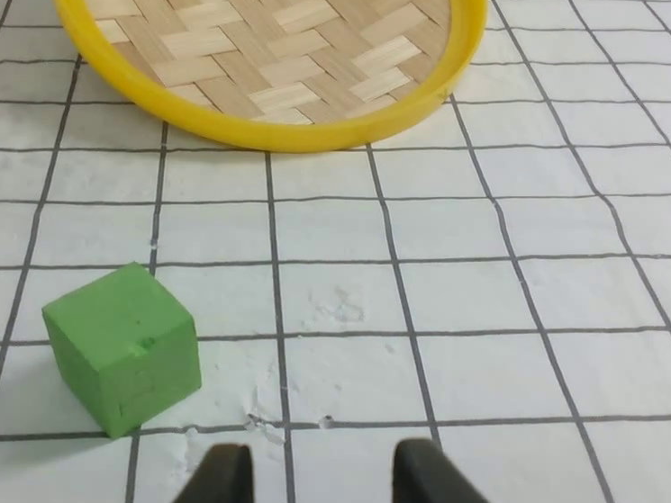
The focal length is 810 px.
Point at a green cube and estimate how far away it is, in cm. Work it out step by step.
Location: (122, 327)
Endpoints: (94, 281), (159, 412)
Span in the image = √((159 - 94)² + (412 - 281)²) = 146 px
Physical span ≈ 4.7 cm
Distance from the camera = focal length × physical span / span in the image = 810 × 4.7 / 146 = 26.1 cm
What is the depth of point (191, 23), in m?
0.417
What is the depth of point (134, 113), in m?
0.400
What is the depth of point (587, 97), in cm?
42.2
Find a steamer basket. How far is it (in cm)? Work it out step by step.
Location: (294, 52)
Endpoints: (80, 52), (474, 52)
Span in the image = 474 - 80 = 394 px
Physical span ≈ 19.4 cm
Distance from the camera = focal length × physical span / span in the image = 810 × 19.4 / 394 = 39.9 cm
